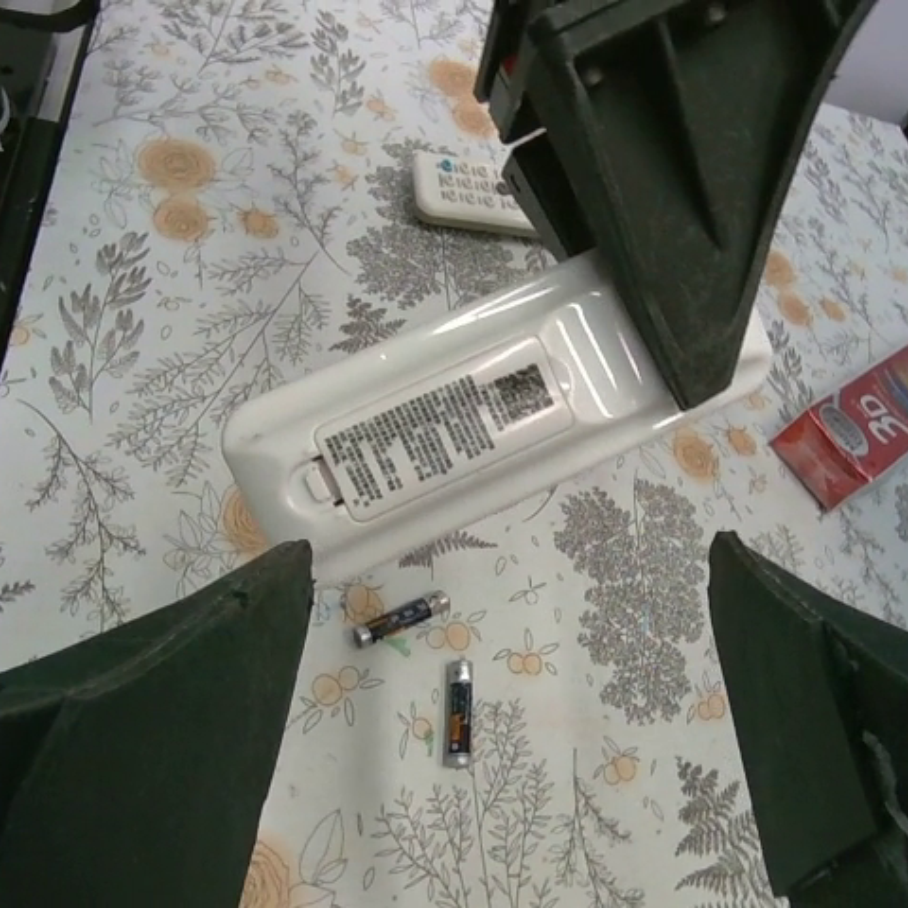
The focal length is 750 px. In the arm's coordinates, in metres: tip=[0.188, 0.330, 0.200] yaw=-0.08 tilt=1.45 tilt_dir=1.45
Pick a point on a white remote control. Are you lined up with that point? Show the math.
White remote control: at (460, 193)
Where the gripper would land if lowered vertically: (355, 743)
Error right in the picture ≈ 0.020 m
Error up in the picture ≈ 0.304 m
Picture right, in the arm's axes = (cos(yaw), sin(yaw)) = (cos(-0.08), sin(-0.08)) = (0.997, -0.080)
Picture up, in the arm's axes = (-sin(yaw), cos(yaw)) = (0.080, 0.997)
Move = error right * picture right + error up * picture up = 0.020 * (0.997, -0.080) + 0.304 * (0.080, 0.997) = (0.044, 0.301) m
New position = tip + move = (0.188, 0.330) + (0.044, 0.301) = (0.232, 0.631) m
Length of the move = sqrt(0.044^2 + 0.301^2) = 0.304 m
Lined up (within 0.02 m)? 0.304 >= 0.02, so no
